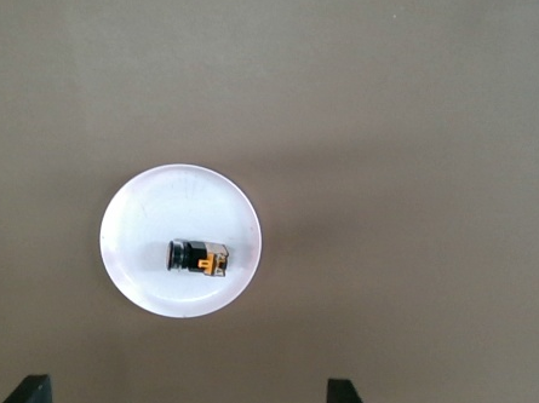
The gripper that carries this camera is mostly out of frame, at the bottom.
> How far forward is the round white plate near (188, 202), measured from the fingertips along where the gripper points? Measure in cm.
Approximately 38.9 cm.
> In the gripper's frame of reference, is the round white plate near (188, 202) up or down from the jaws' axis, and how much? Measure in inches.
It's 1.4 in up.
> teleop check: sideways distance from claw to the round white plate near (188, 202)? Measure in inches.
1.1 in left or so.
